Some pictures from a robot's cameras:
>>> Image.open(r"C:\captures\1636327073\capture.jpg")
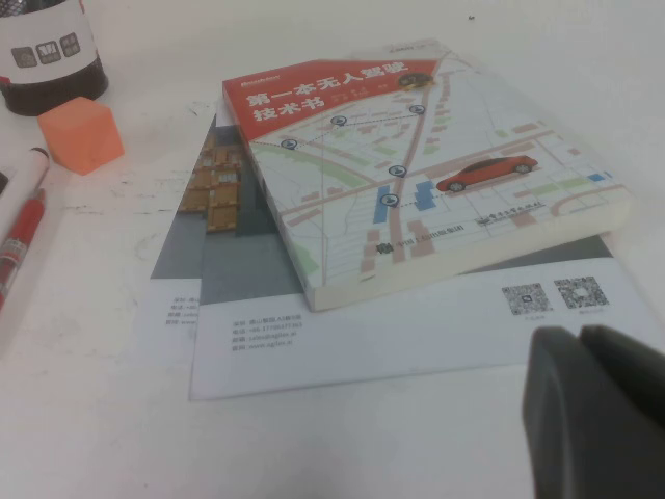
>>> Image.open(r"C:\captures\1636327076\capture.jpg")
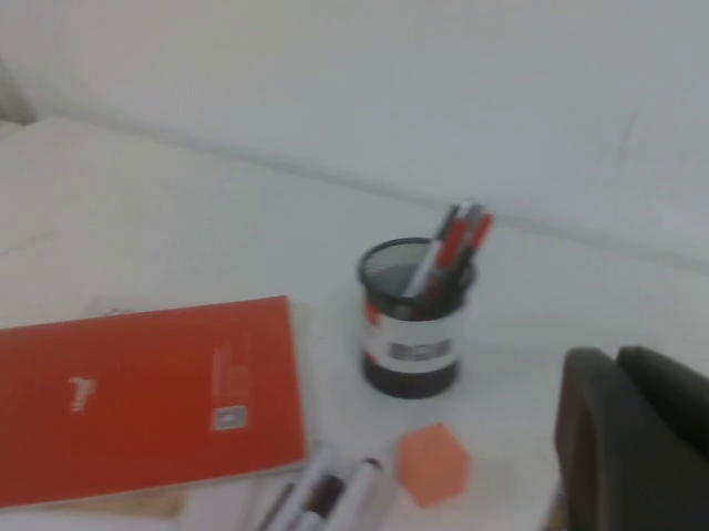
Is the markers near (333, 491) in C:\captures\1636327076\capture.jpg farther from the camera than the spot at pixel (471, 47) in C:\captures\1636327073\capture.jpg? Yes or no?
No
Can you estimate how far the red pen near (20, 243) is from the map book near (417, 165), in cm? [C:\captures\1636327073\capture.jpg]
23.3
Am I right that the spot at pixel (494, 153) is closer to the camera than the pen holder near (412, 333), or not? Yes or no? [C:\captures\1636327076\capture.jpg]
No
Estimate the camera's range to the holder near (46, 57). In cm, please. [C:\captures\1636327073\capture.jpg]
47.5
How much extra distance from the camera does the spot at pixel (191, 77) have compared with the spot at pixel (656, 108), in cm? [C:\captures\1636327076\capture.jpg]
25.8
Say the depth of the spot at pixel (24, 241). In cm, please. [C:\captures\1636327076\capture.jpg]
77.7
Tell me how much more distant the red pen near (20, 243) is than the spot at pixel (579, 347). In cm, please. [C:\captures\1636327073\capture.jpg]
26.0
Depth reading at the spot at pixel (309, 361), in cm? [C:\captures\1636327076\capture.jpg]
58.8
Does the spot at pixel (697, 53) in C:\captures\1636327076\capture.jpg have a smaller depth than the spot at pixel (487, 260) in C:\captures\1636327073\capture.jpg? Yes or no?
No
